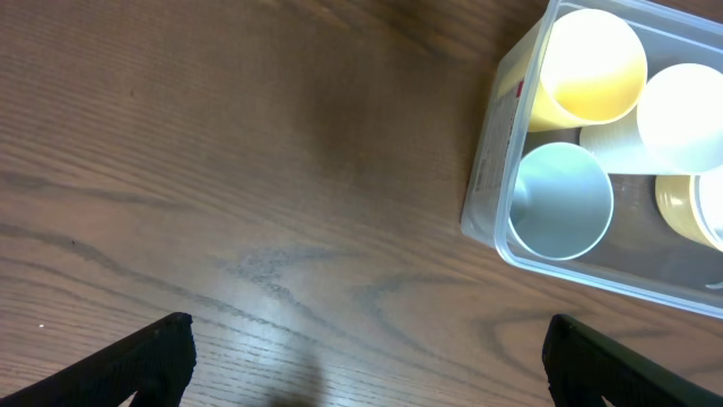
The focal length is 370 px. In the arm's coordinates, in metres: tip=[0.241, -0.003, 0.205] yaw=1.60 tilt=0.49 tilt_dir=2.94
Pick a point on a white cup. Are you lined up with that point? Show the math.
White cup: pixel (663, 140)
Where the gripper would land: (331, 248)
Gap right in the image ~ 0.221 m
Gap up in the image ~ 0.081 m
Image right, in the arm's axes = (cos(yaw), sin(yaw)) = (cos(1.60), sin(1.60)) = (-0.029, 1.000)
Image up, in the arm's axes = (-sin(yaw), cos(yaw)) = (-1.000, -0.029)
Move = gap right * image right + gap up * image up = 0.221 * (-0.029, 1.000) + 0.081 * (-1.000, -0.029) = (-0.087, 0.219) m
Target = tip + move = (0.241, -0.003) + (-0.087, 0.219) = (0.154, 0.216) m
Length of the move = sqrt((-0.087)**2 + 0.219**2) = 0.236 m
Lined up (within 0.02 m)? 0.236 >= 0.02, so no
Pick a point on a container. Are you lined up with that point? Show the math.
Container: pixel (646, 265)
Where the gripper would land: (331, 248)
Gap right in the image ~ 0.293 m
Gap up in the image ~ -0.018 m
Image right, in the arm's axes = (cos(yaw), sin(yaw)) = (cos(1.60), sin(1.60)) = (-0.029, 1.000)
Image up, in the arm's axes = (-sin(yaw), cos(yaw)) = (-1.000, -0.029)
Move = gap right * image right + gap up * image up = 0.293 * (-0.029, 1.000) + (-0.018) * (-1.000, -0.029) = (0.010, 0.294) m
Target = tip + move = (0.241, -0.003) + (0.010, 0.294) = (0.251, 0.291) m
Length of the move = sqrt(0.010**2 + 0.294**2) = 0.294 m
Lined up (within 0.02 m)? 0.294 >= 0.02, so no
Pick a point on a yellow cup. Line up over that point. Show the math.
Yellow cup: pixel (593, 74)
Where the gripper would land: (331, 248)
Gap right in the image ~ 0.187 m
Gap up in the image ~ 0.133 m
Image right, in the arm's axes = (cos(yaw), sin(yaw)) = (cos(1.60), sin(1.60)) = (-0.029, 1.000)
Image up, in the arm's axes = (-sin(yaw), cos(yaw)) = (-1.000, -0.029)
Move = gap right * image right + gap up * image up = 0.187 * (-0.029, 1.000) + 0.133 * (-1.000, -0.029) = (-0.138, 0.183) m
Target = tip + move = (0.241, -0.003) + (-0.138, 0.183) = (0.103, 0.180) m
Length of the move = sqrt((-0.138)**2 + 0.183**2) = 0.229 m
Lined up to begin with (within 0.02 m)? 0.229 >= 0.02, so no
